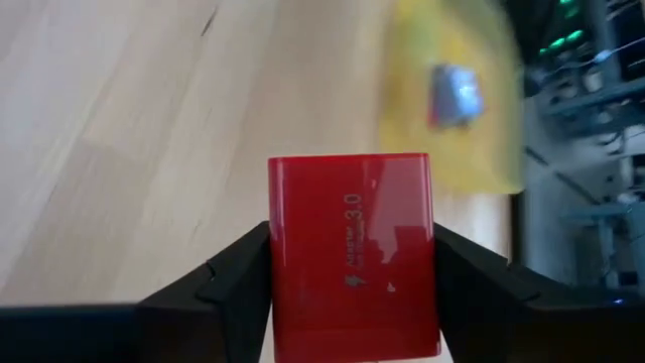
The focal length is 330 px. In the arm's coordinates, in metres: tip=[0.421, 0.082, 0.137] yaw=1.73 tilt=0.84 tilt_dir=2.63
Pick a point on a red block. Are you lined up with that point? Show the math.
Red block: at (352, 251)
Going straight down, the gripper lands at: (352, 235)
Error right in the image ≈ -0.013 m
Error up in the image ≈ -0.006 m
Image right, in the arm's axes = (cos(yaw), sin(yaw)) = (cos(1.73), sin(1.73)) = (-0.159, 0.987)
Image up, in the arm's axes = (-sin(yaw), cos(yaw)) = (-0.987, -0.159)
Move = error right × image right + error up × image up = -0.013 × (-0.159, 0.987) + (-0.006) × (-0.987, -0.159) = (0.008, -0.012) m
New position = tip + move = (0.421, 0.082) + (0.008, -0.012) = (0.429, 0.070) m
Length of the move = √(0.008² + (-0.012)²) = 0.014 m
Lined up (within 0.02 m)? 0.014 < 0.02, so yes
